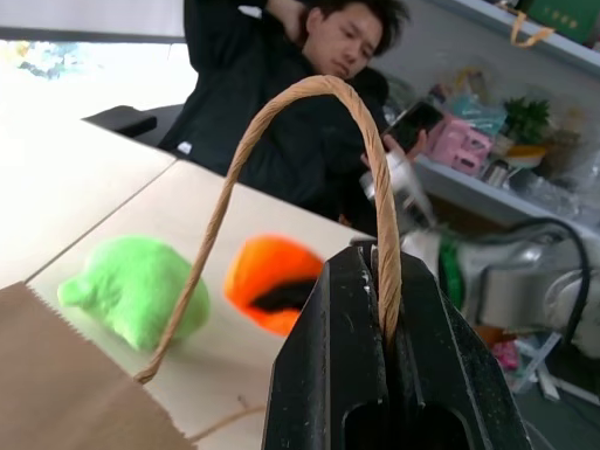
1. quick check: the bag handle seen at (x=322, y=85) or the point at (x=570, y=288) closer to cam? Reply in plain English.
The nearer to the camera, of the bag handle seen at (x=322, y=85) and the point at (x=570, y=288), is the bag handle seen at (x=322, y=85).
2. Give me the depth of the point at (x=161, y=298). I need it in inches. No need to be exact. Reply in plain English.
The estimated depth of the point at (x=161, y=298) from the camera is 12in.
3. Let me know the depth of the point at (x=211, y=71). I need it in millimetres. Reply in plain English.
The point at (x=211, y=71) lies at roughly 980mm from the camera.
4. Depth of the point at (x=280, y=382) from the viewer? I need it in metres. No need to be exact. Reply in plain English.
The point at (x=280, y=382) sits 0.06m from the camera.
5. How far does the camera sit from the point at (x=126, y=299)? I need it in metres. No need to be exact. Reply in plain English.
The camera is separated from the point at (x=126, y=299) by 0.31m.
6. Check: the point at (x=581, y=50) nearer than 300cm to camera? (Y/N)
Y
